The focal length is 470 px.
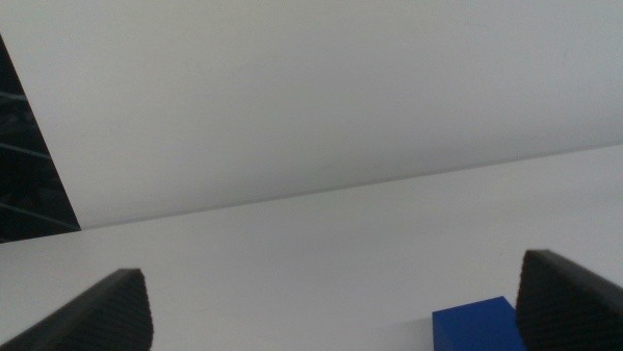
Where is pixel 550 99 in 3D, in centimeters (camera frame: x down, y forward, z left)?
(-10.2, 63.1, -32.1)

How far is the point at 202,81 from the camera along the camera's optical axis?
22.11 inches

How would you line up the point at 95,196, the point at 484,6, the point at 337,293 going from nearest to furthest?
1. the point at 337,293
2. the point at 484,6
3. the point at 95,196

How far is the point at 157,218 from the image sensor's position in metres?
0.630

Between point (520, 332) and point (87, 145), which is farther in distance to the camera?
point (87, 145)

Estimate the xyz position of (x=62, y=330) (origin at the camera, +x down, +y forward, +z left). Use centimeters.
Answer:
(2.8, 8.6, 4.5)

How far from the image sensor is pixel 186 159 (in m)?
0.600

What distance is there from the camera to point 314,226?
1.716ft

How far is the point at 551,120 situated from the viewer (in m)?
0.644

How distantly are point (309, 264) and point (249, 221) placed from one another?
0.123 metres

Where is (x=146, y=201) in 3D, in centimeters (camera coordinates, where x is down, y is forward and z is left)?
(3.4, 61.7, 21.5)

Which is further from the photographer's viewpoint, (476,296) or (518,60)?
(518,60)

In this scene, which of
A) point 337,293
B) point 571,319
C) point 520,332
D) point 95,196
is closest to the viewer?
point 571,319

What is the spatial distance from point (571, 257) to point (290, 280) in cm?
25.2

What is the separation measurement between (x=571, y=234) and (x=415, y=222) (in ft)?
0.484

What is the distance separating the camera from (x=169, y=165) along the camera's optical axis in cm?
60.0

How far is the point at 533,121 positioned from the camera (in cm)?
64.1

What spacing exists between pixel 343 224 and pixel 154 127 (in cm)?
25.9

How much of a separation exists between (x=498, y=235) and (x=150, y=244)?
1.233 ft

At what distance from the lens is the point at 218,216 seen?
0.579 meters

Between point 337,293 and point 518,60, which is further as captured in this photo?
point 518,60

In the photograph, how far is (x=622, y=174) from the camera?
53.2cm

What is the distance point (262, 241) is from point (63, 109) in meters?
0.280
